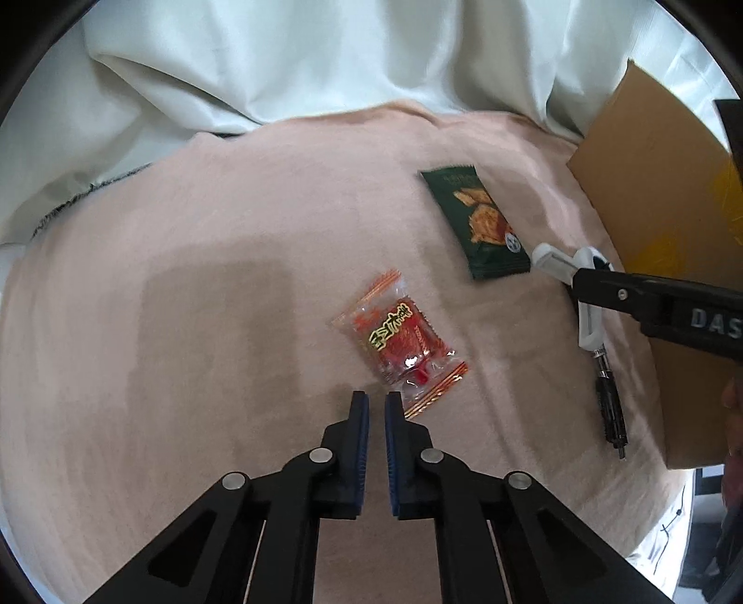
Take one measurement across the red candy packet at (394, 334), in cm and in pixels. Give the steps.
True span ≈ 6.8 cm
Edges: (363, 295), (441, 394)
Span in the image = √((441 − 363)² + (394 − 295)²) = 126 px
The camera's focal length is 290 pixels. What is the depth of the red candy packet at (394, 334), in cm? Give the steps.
Depth = focal length × true span ÷ span in the image = 290 × 6.8 ÷ 126 = 15.7 cm
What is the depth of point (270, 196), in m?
0.187
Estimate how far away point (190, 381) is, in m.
0.135
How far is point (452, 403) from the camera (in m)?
0.141
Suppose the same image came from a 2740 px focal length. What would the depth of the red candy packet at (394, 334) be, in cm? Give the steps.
Depth = focal length × true span ÷ span in the image = 2740 × 6.8 ÷ 126 = 147.9 cm
